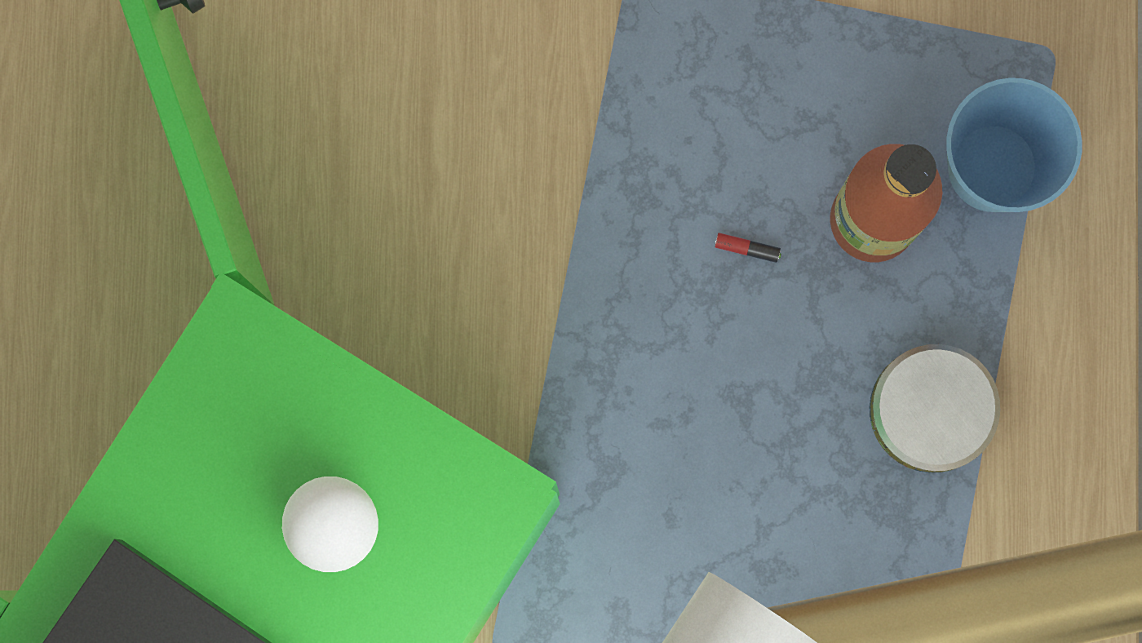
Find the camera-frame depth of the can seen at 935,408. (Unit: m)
1.9
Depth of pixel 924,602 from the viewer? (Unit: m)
1.5
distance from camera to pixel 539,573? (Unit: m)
1.9
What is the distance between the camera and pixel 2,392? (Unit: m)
2.0
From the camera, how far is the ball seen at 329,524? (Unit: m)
1.7
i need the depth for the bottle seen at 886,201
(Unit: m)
1.8
